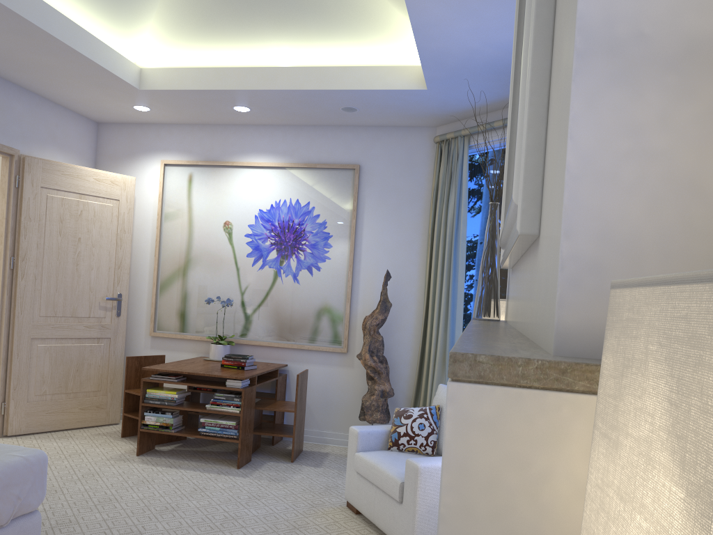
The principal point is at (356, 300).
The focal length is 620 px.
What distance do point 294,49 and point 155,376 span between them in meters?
2.38

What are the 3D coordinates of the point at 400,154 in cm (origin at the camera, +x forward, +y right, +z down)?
(474, 34, -112)

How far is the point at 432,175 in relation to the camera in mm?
4690

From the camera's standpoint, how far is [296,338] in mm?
4886

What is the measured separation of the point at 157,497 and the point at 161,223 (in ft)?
8.17

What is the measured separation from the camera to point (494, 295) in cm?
178

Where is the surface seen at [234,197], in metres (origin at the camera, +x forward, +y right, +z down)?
(5.00, -0.98, -0.84)

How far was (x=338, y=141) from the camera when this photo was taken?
4.84m

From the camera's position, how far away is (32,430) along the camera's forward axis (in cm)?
453

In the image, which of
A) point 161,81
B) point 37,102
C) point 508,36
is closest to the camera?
point 508,36

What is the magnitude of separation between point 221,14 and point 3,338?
269cm

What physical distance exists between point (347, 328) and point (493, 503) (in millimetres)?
4213

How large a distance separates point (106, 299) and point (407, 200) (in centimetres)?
248

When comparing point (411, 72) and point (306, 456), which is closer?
point (411, 72)

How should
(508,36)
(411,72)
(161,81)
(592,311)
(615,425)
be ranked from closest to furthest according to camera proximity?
(615,425) < (592,311) < (508,36) < (411,72) < (161,81)

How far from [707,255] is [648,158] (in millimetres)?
110

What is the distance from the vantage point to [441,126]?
4647mm

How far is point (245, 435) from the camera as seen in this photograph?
409cm

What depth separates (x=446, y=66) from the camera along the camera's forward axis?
3466 millimetres

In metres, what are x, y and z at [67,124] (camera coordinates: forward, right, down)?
(4.88, -2.29, -1.39)

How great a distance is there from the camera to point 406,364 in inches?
186

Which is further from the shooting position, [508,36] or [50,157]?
[50,157]

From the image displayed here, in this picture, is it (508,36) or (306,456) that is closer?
(508,36)
